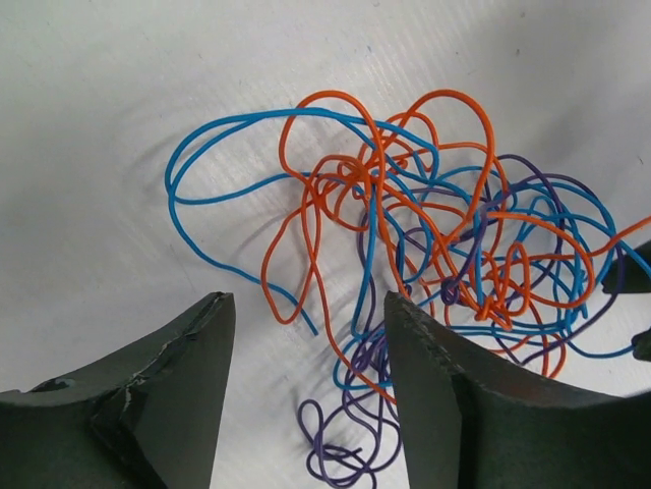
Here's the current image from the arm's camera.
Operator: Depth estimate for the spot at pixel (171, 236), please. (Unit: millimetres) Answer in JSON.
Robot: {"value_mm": 169}
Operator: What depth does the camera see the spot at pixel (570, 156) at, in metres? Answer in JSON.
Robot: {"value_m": 0.234}
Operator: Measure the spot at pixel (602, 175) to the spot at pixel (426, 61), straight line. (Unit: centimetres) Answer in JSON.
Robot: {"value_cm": 12.3}
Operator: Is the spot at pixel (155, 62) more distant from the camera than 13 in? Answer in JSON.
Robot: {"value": false}
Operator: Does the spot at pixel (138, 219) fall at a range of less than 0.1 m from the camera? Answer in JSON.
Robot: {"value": false}
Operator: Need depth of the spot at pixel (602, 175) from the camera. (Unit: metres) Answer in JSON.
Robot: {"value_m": 0.244}
